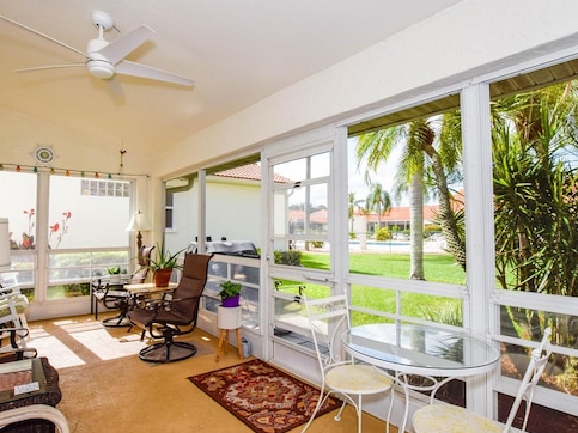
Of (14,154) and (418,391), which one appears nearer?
(418,391)

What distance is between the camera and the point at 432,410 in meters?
1.77

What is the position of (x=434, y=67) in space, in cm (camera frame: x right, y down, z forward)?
(90, -92, 215)

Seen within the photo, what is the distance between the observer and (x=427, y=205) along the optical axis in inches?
96.5

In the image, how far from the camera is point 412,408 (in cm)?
238

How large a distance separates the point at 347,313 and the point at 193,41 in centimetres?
246

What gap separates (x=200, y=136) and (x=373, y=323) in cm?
336

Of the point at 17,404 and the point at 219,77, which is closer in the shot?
the point at 17,404

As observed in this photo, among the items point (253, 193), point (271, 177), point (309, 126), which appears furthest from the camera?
point (253, 193)

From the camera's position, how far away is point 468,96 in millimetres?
2167

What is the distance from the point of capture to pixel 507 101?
6.92 ft

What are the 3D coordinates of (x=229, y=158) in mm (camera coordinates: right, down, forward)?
(-783, -750, 4363)

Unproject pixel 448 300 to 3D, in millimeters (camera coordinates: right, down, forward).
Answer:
(1037, 553, 2281)

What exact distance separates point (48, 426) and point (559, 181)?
2.97 meters

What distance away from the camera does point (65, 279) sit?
17.3ft

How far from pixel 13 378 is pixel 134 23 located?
2488mm

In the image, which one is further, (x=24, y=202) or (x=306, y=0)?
(x=24, y=202)

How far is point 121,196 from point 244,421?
15.5 ft

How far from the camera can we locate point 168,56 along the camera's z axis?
292cm

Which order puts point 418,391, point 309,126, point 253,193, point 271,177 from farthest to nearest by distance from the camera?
point 253,193, point 271,177, point 309,126, point 418,391

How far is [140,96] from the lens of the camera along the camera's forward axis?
151 inches

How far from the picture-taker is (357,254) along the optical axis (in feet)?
9.43

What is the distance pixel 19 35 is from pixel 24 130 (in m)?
2.63
